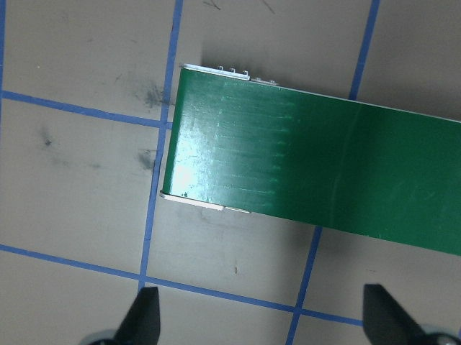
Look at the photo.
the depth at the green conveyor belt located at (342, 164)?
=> 38.0 centimetres
